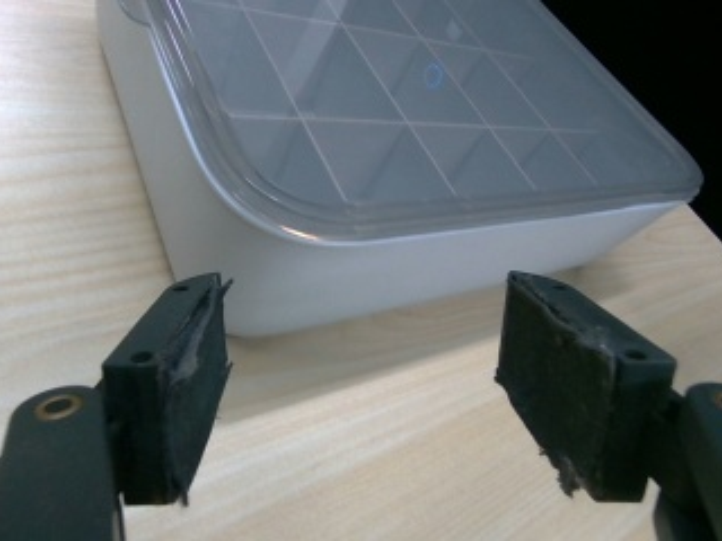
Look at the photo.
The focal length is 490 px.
| the spot at (639, 490) depth value (centimeters) | 8 |
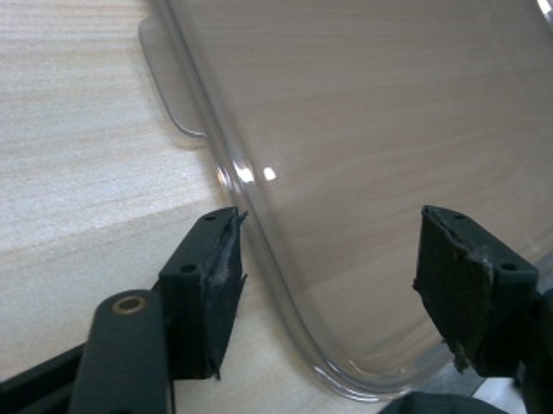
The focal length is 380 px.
| the spot at (330, 178) depth value (centimeters) | 14 |
